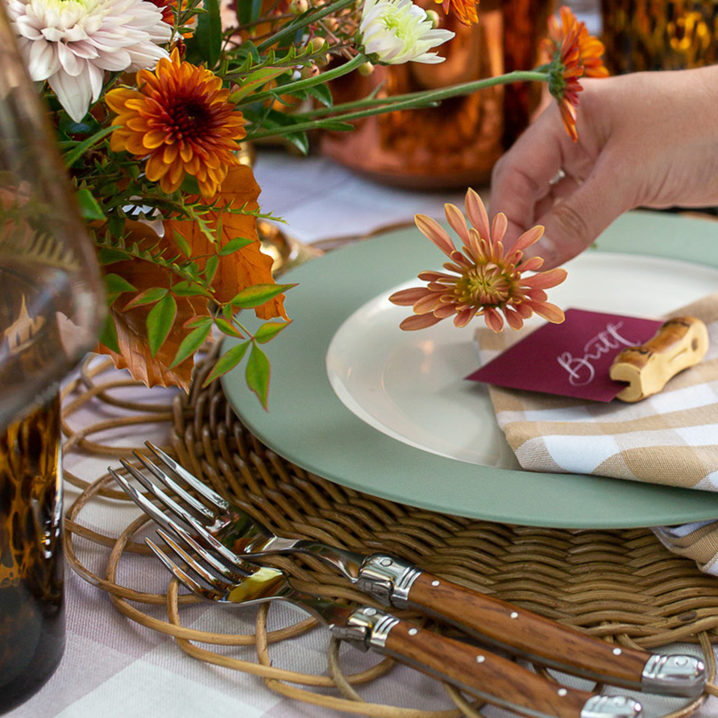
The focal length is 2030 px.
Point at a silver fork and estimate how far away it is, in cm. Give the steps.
Location: (406, 584)
Opposite edges: (113, 470), (699, 694)
Size in the image = sqrt((699 - 113)^2 + (694 - 470)^2) = 627 px
Actual size: about 20.2 cm
Distance from the camera = focal length * actual size / size in the image = 2030 * 20.2 / 627 = 65.4 cm
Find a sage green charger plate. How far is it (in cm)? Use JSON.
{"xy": [394, 350], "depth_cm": 79.2}
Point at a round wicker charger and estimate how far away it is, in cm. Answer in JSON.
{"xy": [628, 576], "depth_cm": 67.7}
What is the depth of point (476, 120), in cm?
100.0
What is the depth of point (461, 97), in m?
0.988
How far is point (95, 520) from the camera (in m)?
0.714
